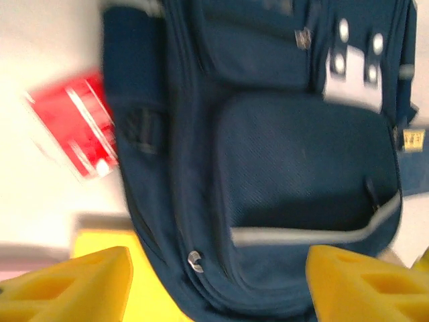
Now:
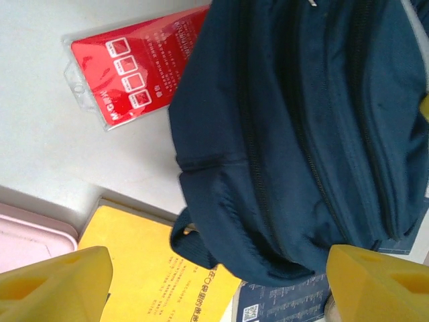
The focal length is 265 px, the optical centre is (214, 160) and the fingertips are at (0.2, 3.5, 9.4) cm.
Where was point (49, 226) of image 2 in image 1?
[30, 263]
